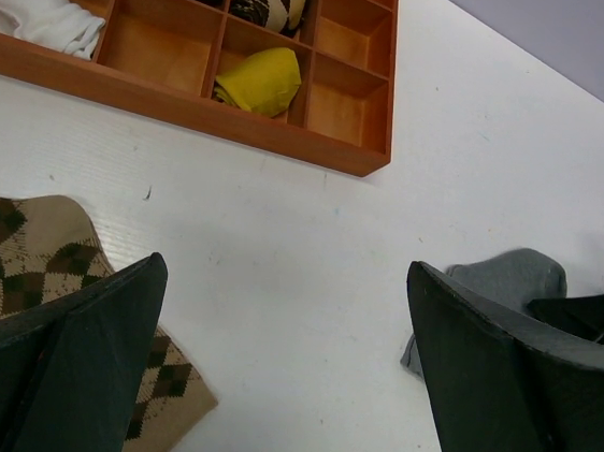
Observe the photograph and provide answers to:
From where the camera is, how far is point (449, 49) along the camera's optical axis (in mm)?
532

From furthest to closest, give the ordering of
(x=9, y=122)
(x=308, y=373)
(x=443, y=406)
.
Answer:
(x=308, y=373) > (x=9, y=122) > (x=443, y=406)

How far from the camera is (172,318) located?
331 millimetres

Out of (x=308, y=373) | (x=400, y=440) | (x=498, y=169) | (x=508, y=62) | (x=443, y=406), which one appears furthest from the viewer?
(x=508, y=62)

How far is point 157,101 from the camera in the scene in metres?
0.326

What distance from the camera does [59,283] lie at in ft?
0.958

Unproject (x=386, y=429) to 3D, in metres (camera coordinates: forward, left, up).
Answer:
(0.390, -0.078, -0.189)

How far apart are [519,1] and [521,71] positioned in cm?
9.5

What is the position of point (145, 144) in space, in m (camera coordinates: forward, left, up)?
(0.347, 0.130, 0.068)

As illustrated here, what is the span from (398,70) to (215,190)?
0.269 meters

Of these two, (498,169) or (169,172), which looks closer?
(169,172)

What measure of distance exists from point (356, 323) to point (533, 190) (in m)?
0.324

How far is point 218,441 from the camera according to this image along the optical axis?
32.7cm

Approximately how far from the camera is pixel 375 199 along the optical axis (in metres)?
0.436

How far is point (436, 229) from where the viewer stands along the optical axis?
0.463m

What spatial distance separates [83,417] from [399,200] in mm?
392

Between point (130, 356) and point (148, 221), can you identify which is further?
point (148, 221)

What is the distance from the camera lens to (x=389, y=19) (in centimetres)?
43.6

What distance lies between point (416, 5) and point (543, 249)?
349mm

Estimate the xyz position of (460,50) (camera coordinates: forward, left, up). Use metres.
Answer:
(0.541, -0.207, 0.228)

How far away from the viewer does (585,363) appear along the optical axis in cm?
6.4

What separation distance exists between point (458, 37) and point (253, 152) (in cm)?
34.6

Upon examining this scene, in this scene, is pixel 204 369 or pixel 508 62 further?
pixel 508 62
